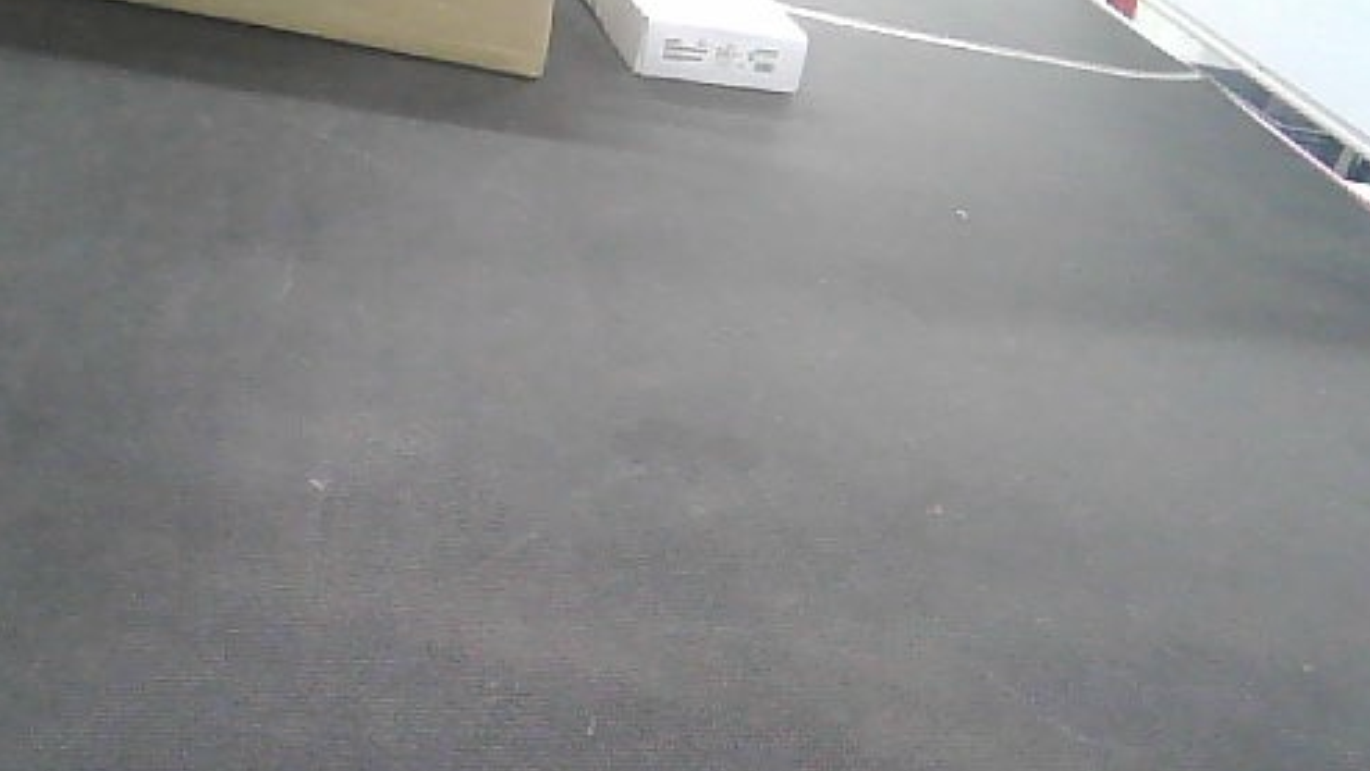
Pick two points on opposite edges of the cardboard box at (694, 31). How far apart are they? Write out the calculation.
True span: about 15.6 cm
Edge pixels: (605, 31), (802, 31)
Span in pixels = 802 - 605 = 197 px
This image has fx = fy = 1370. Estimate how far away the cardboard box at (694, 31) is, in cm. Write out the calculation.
Distance from the camera = focal length * true span / span in pixels = 1370 * 15.6 / 197 = 108.5 cm
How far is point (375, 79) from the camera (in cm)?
92.3
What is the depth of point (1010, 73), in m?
1.344
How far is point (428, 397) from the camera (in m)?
0.620
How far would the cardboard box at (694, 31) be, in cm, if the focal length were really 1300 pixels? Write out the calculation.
Distance from the camera = focal length * true span / span in pixels = 1300 * 15.6 / 197 = 102.9 cm
